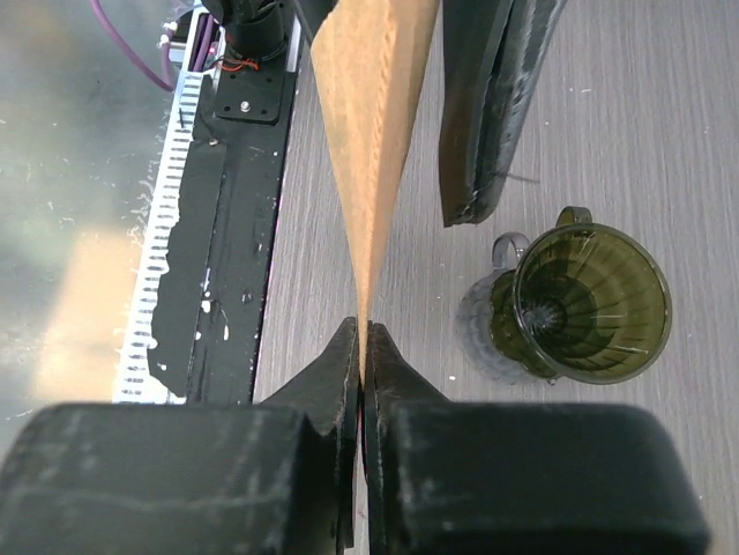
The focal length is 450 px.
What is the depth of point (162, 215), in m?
0.463
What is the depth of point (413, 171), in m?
0.488
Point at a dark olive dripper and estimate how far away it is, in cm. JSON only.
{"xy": [589, 301], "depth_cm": 34.1}
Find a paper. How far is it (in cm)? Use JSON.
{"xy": [370, 116], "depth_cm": 9.0}
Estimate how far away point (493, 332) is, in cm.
35.1
